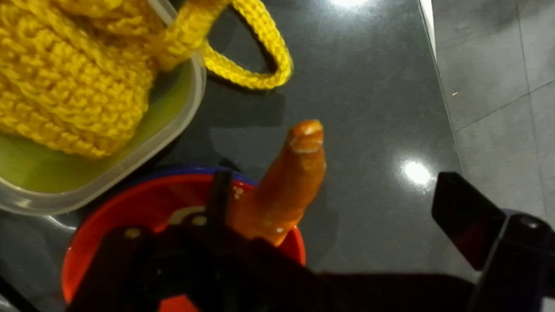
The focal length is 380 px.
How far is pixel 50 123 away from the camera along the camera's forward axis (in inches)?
6.42

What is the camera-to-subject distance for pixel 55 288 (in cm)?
27.9

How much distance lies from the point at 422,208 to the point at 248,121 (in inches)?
6.50

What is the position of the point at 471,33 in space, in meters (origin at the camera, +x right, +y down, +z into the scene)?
(0.634, -0.401, 1.259)

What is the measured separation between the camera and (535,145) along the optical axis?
1.554 m

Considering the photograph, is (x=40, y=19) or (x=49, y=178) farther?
(x=49, y=178)

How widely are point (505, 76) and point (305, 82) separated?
1.389m

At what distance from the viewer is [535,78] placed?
1.398m

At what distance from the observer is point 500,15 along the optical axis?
1.253m

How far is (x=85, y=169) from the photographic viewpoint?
0.597 ft

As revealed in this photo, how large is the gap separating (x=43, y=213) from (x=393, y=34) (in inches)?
8.68

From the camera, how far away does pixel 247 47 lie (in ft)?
0.743

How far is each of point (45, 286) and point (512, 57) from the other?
1507 millimetres

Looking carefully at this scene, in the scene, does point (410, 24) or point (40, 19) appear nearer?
point (40, 19)

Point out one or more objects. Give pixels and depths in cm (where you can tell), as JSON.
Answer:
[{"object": "toy carrot", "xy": [286, 185], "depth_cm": 14.0}, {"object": "red bowl", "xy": [115, 212], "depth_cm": 21.2}, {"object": "clear plastic tub", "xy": [44, 203]}]

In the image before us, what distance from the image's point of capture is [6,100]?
15.4 cm

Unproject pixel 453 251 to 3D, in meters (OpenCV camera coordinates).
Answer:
(0.155, 0.084, 0.344)
